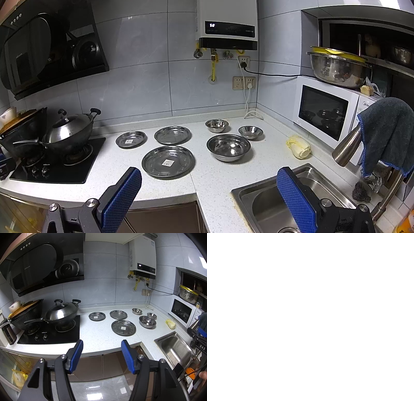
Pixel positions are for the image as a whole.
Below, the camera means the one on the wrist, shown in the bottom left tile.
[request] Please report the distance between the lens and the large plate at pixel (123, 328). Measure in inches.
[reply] Approximately 27.6in.
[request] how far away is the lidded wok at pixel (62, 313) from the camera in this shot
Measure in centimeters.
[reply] Approximately 55.4cm.
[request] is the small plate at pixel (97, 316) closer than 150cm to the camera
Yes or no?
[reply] Yes.
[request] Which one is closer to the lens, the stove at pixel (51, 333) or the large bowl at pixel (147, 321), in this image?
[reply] The stove.
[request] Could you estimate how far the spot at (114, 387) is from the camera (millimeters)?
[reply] Approximately 868mm.
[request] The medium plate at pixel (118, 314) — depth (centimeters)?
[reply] Approximately 90.7cm.
